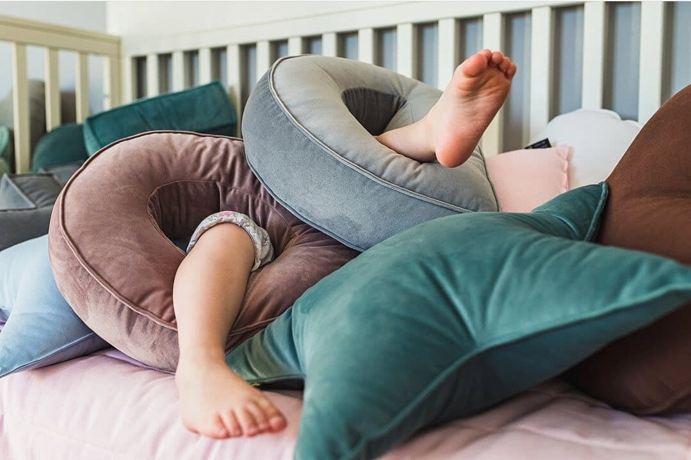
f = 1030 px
Of the white pillow and the teal velvet cushion seen at column 165, row 116, the one with the larger depth is the teal velvet cushion.
From where the picture was taken, the gray cushion seen at column 344, row 149 is about 140 cm away.
The image puts the pink cushion seen at column 528, row 177 at a depth of 161 cm.
From the lens, the brown velvet cushion seen at column 157, row 213 is about 146 cm away.
Comparing pixel column 380, row 375 with pixel column 139, row 16, the nearer to the camera is pixel column 380, row 375.
